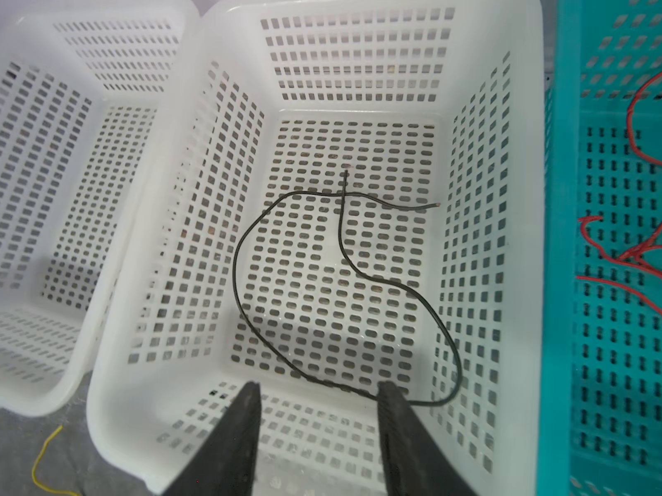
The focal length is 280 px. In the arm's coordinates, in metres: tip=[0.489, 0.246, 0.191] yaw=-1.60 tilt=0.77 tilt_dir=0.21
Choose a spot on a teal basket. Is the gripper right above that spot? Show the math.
Teal basket: at (635, 412)
Spot straight below the gripper: (357, 351)
Error right in the image ≈ 0.201 m
Error up in the image ≈ -0.038 m
Image right, in the arm's axes = (cos(yaw), sin(yaw)) = (cos(-1.60), sin(-1.60)) = (-0.029, -1.000)
Image up, in the arm's axes = (-sin(yaw), cos(yaw)) = (1.000, -0.029)
Move = error right * image right + error up * image up = 0.201 * (-0.029, -1.000) + (-0.038) * (1.000, -0.029) = (-0.044, -0.200) m
Target = tip + move = (0.489, 0.246) + (-0.044, -0.200) = (0.445, 0.046) m
Distance to move = sqrt((-0.044)^2 + (-0.200)^2) = 0.205 m
Lined up (within 0.02 m)? 0.205 >= 0.02, so no
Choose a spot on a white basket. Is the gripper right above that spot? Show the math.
White basket: at (401, 90)
Spot straight below the gripper: (357, 351)
Error right in the image ≈ 0.056 m
Error up in the image ≈ 0.229 m
Image right, in the arm's axes = (cos(yaw), sin(yaw)) = (cos(-1.60), sin(-1.60)) = (-0.029, -1.000)
Image up, in the arm's axes = (-sin(yaw), cos(yaw)) = (1.000, -0.029)
Move = error right * image right + error up * image up = 0.056 * (-0.029, -1.000) + 0.229 * (1.000, -0.029) = (0.227, -0.063) m
Target = tip + move = (0.489, 0.246) + (0.227, -0.063) = (0.716, 0.183) m
Distance to move = sqrt(0.227^2 + (-0.063)^2) = 0.236 m
Lined up (within 0.02 m)? 0.236 >= 0.02, so no
